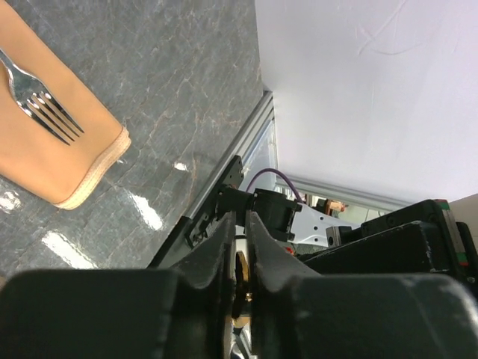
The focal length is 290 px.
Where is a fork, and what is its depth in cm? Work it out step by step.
Location: (28, 91)
Endpoints: (22, 110), (45, 86)
Apparent span = √((45 - 22)² + (110 - 86)²) = 33 px
Physical span ≈ 2.3 cm
Depth = focal length × physical span / apparent span = 290 × 2.3 / 33 = 20.2 cm
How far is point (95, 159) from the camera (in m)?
0.251
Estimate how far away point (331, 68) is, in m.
0.594
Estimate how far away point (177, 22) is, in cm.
34.5
